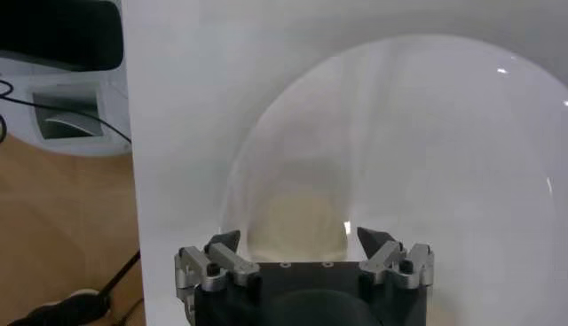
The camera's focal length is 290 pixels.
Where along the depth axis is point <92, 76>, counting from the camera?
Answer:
Around 0.724 m.
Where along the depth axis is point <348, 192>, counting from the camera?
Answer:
Around 0.243 m.
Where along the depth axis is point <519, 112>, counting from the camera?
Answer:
Around 0.227 m.
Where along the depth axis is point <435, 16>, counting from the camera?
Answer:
Around 0.236 m.
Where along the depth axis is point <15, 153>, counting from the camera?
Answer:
Around 0.994 m.
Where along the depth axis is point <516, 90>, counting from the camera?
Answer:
Around 0.222 m.
